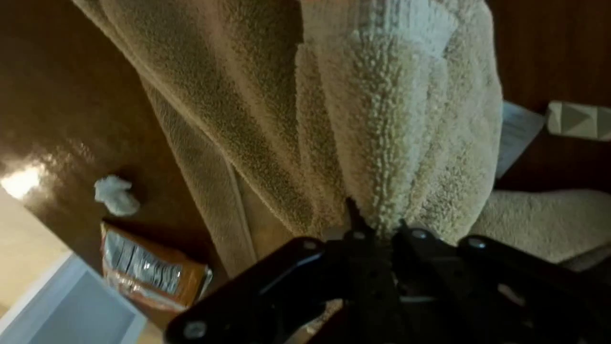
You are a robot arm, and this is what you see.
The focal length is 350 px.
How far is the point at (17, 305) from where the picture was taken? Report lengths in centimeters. 146.8 cm
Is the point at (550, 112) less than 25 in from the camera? yes
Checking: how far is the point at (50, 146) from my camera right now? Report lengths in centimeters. 43.2 cm
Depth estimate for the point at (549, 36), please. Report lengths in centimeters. 30.1 cm
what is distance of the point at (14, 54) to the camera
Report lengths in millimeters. 368 mm
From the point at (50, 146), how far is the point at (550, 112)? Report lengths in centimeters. 55.9 cm
